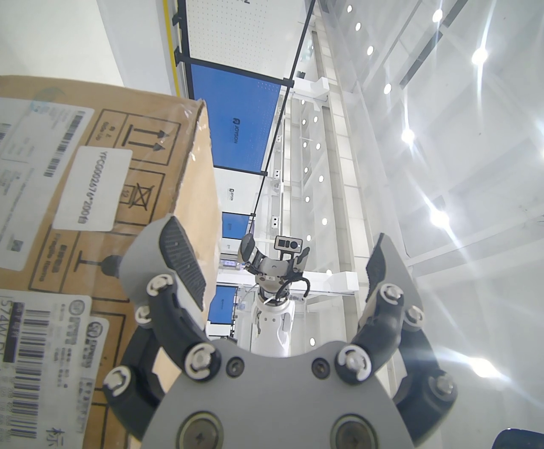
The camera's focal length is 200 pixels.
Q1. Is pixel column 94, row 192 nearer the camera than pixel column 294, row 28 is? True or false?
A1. true

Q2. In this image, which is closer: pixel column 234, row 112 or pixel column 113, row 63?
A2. pixel column 113, row 63

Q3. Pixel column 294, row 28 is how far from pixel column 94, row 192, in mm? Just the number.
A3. 2242

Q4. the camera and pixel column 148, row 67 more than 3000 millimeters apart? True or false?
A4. false

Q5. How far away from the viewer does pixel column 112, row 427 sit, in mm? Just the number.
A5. 77

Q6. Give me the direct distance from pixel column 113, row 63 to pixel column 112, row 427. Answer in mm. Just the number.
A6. 382

